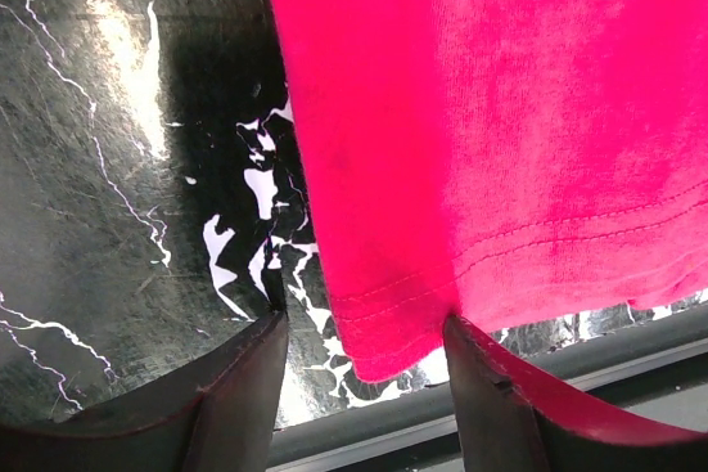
Current distance from fingertips to the red cloth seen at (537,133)? Write numbers in words. seventy-three millimetres
